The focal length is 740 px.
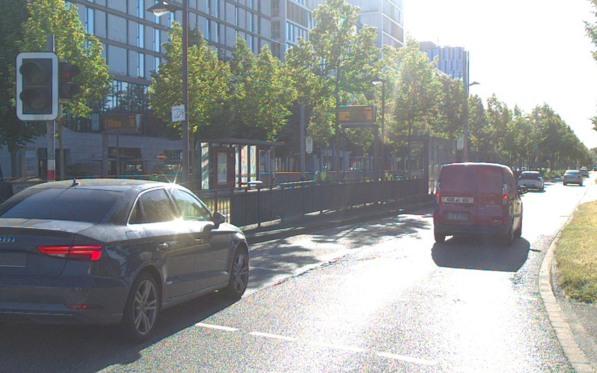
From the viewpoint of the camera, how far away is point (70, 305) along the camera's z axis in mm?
5545

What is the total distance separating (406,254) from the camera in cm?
1431

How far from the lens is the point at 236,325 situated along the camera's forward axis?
749 cm

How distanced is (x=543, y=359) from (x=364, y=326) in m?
1.82

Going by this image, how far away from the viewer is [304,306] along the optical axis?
873 cm

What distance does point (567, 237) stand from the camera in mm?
16102

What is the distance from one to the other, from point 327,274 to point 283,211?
7806 millimetres

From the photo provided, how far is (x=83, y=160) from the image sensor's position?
225 ft

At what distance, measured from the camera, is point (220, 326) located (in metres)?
7.45

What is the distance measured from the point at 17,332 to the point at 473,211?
1192 cm

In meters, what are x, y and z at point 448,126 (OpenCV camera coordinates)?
(8.46, -3.24, 41.75)

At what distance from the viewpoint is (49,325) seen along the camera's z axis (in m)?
5.48

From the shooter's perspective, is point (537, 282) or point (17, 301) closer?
point (17, 301)

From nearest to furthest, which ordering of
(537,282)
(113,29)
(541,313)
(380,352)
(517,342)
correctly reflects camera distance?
(380,352) < (517,342) < (541,313) < (537,282) < (113,29)

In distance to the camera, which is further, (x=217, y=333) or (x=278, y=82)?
(x=278, y=82)

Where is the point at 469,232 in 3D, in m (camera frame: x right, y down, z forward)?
(3.64, 0.93, 15.81)

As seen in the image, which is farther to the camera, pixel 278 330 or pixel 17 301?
pixel 278 330

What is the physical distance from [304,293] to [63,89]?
4.81 meters

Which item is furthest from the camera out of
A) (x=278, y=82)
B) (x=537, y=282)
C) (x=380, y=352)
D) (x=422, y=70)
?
(x=278, y=82)

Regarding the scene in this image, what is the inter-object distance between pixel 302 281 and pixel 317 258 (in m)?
2.54

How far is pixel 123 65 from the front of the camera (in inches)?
2917

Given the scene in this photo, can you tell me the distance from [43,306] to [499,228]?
11944mm

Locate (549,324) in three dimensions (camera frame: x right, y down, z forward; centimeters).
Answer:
(267, 140, 787)
